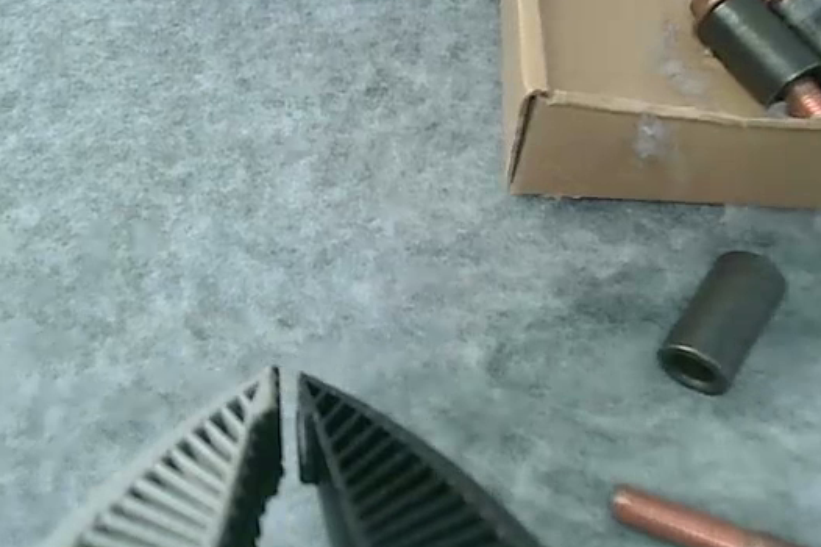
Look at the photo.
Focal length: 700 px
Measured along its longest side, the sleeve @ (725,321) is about 3.7 centimeters.
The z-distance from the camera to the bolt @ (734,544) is 14.7 centimeters.
